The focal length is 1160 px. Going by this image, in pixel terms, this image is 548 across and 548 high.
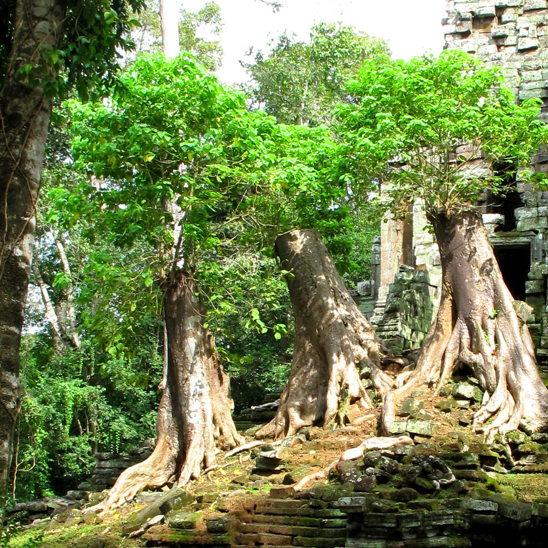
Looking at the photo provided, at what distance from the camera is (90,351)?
27501mm

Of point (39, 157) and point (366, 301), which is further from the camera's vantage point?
point (366, 301)

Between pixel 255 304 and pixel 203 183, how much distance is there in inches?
80.8

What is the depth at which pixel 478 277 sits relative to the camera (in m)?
17.5

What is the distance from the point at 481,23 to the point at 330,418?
987 cm

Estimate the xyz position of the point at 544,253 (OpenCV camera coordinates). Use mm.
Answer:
(4725, -363, 20024)

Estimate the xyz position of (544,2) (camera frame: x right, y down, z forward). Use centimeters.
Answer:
(522, -524, 2217)

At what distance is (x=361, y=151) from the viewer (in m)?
17.9

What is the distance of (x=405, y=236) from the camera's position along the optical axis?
2172 centimetres

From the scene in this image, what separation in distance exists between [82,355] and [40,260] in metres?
2.66

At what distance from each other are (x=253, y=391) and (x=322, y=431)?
1206 centimetres

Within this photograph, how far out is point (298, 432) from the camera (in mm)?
16145

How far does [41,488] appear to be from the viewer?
84.5 feet

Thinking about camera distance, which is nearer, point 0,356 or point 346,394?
point 0,356

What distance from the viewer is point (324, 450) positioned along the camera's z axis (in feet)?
50.7

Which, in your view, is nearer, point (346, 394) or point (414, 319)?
point (346, 394)

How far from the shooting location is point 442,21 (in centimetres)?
2268

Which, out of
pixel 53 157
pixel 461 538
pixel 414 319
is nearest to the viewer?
pixel 461 538

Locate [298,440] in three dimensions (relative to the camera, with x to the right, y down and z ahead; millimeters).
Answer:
(346, 2277, 15892)

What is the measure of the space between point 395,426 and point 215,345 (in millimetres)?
4392

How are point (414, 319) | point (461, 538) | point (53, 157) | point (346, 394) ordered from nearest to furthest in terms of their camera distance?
1. point (461, 538)
2. point (346, 394)
3. point (414, 319)
4. point (53, 157)

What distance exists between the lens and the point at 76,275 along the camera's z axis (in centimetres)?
2886

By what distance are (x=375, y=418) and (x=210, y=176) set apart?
4440mm
